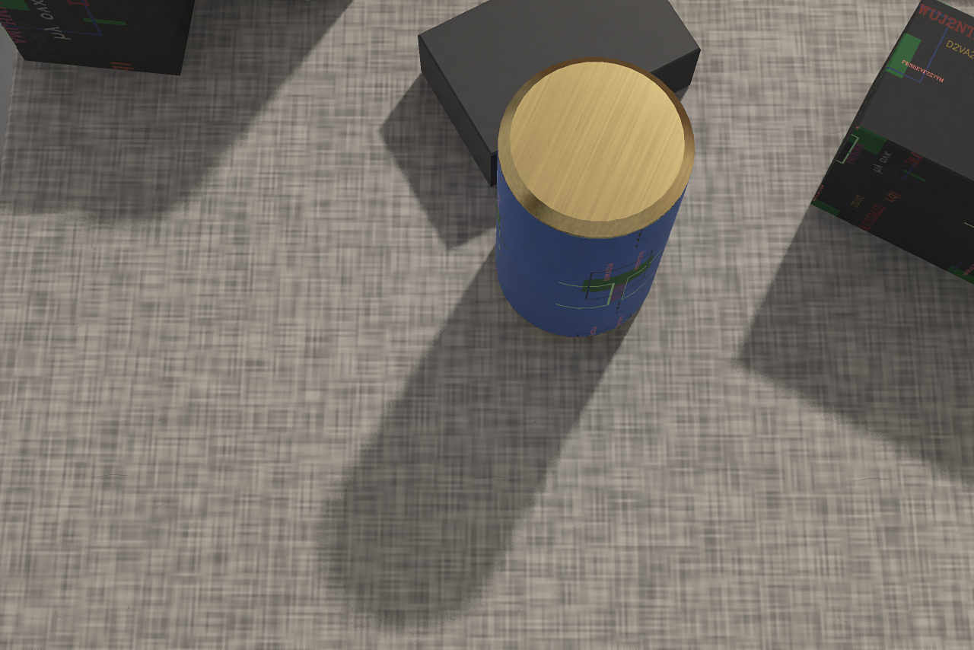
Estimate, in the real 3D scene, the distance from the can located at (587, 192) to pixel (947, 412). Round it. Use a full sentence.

Between the can located at (587, 192) and pixel (947, 412), the distance is 8 inches.

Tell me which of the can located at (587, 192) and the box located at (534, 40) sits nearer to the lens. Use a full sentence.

Of the two, the can located at (587, 192) and the box located at (534, 40), the one nearest the camera is the can.

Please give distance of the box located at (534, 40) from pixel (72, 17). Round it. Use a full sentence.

The vector from the box located at (534, 40) to pixel (72, 17) has a length of 7 inches.

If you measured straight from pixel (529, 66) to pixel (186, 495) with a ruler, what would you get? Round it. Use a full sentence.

A string stretched from pixel (529, 66) to pixel (186, 495) would measure 9 inches.

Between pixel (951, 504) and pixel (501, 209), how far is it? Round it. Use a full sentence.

The actual distance between pixel (501, 209) and pixel (951, 504) is close to 9 inches.

